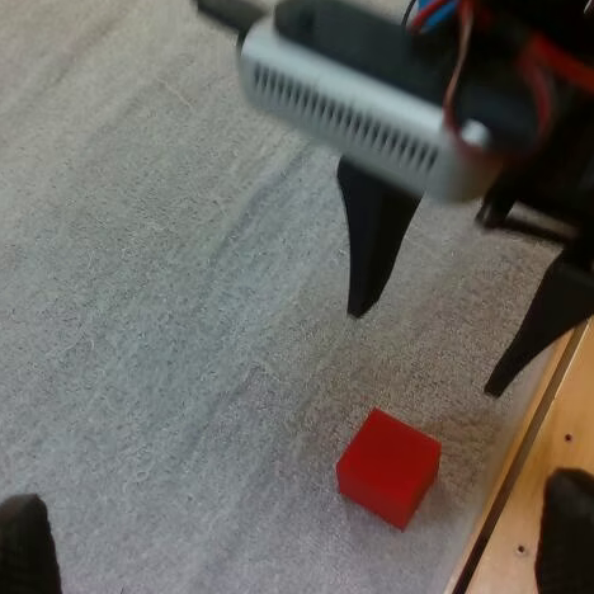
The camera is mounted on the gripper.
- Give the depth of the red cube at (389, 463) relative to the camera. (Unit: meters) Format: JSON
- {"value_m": 0.38}
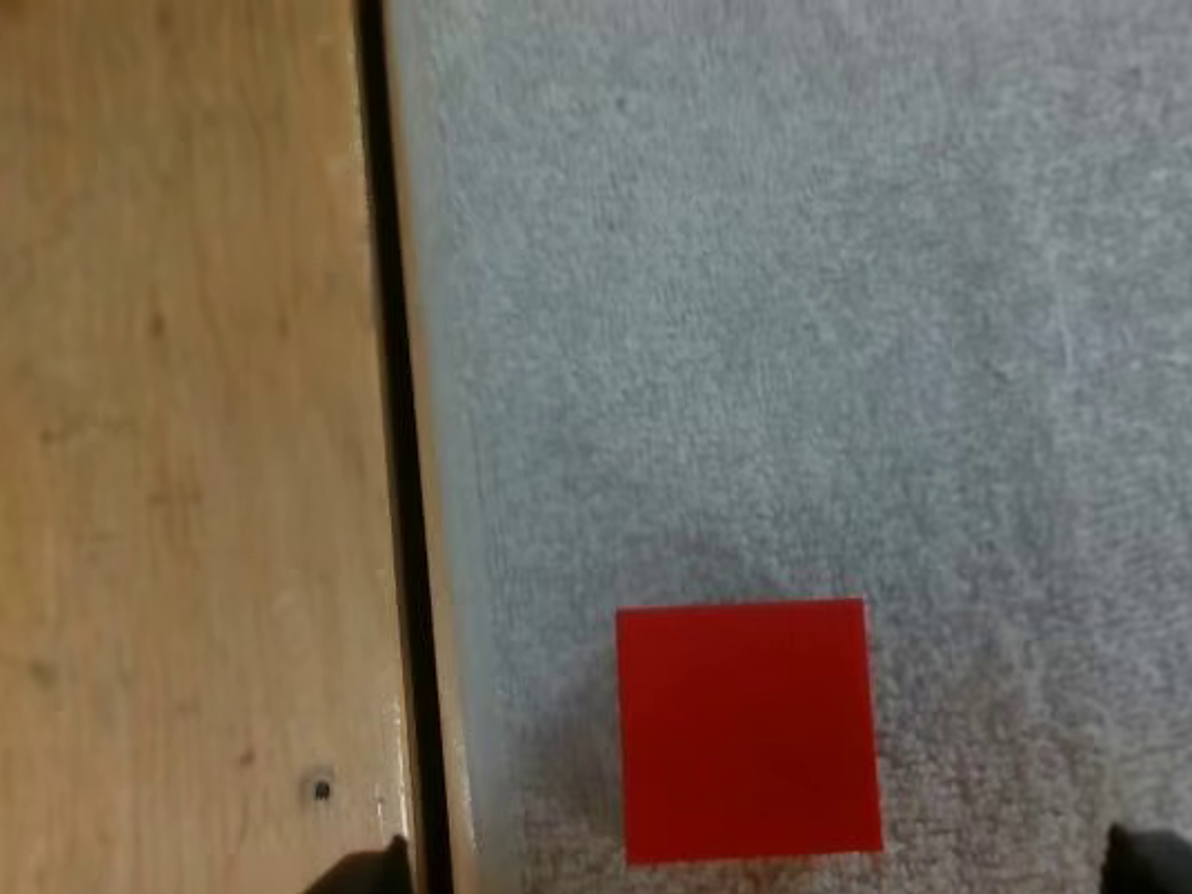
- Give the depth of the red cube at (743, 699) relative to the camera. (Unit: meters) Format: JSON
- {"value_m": 0.20}
